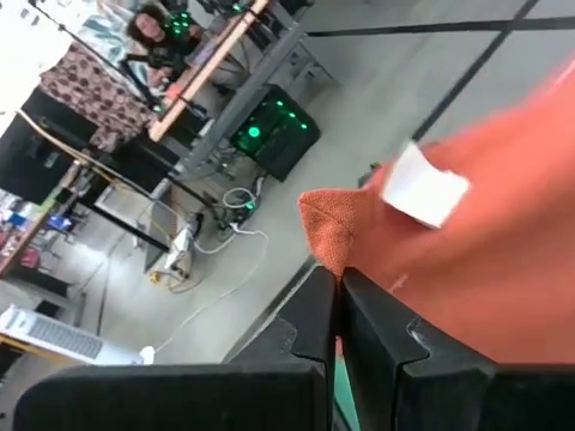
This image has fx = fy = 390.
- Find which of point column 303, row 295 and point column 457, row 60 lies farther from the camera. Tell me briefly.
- Looks like point column 457, row 60.
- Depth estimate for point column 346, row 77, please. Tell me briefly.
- The depth is 2.61 meters.
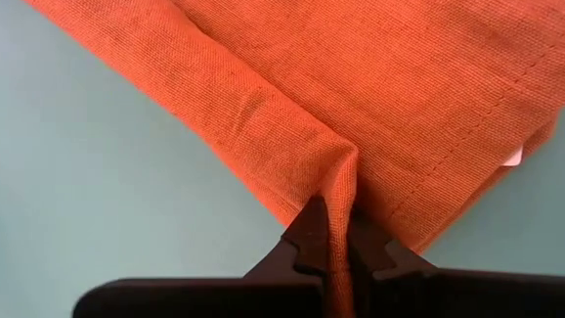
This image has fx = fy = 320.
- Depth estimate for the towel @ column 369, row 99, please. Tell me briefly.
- The depth is 0.12 meters.
